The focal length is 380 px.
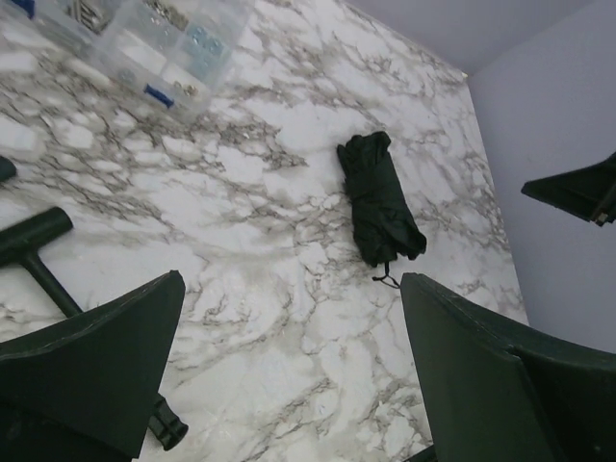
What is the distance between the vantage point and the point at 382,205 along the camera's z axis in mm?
482

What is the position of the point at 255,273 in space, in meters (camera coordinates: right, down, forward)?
(-0.058, 0.040, 0.395)

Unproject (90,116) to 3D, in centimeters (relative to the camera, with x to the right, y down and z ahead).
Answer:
(-19.4, -10.5, 33.0)

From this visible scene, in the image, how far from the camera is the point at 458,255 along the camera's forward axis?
26.41 inches

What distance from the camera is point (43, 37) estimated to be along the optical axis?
32.2cm

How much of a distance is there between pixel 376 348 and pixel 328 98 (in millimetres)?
357

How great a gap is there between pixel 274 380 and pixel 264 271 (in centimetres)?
11.1

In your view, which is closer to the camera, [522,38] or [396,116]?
[396,116]

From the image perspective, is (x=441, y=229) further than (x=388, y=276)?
Yes

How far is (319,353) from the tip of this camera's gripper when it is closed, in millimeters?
295

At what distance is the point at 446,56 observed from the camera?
0.849 meters

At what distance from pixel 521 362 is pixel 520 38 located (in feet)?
3.213

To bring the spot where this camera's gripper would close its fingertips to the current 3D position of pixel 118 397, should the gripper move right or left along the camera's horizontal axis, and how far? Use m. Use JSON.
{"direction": "left", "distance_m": 0.043}

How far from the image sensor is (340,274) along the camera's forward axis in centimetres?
47.4

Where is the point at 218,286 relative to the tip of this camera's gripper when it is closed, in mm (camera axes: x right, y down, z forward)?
(-83, 30, 216)

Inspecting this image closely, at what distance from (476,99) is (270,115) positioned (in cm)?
67.3

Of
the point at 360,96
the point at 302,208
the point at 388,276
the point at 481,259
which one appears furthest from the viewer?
the point at 481,259

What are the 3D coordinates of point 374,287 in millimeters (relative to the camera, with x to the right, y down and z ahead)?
(87, 70, 508)

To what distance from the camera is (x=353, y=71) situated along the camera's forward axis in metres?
0.609

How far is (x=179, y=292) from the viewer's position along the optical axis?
144mm

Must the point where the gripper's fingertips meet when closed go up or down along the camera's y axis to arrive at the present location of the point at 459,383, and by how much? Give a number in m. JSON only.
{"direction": "down", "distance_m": 0.019}

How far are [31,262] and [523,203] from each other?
2.892 ft

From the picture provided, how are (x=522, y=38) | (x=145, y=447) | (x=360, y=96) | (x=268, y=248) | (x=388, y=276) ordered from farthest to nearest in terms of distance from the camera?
(x=522, y=38) → (x=360, y=96) → (x=388, y=276) → (x=268, y=248) → (x=145, y=447)

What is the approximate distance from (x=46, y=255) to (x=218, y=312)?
147mm

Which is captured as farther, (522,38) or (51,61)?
(522,38)

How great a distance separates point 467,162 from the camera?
2.602 feet

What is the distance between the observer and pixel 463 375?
9.2 centimetres
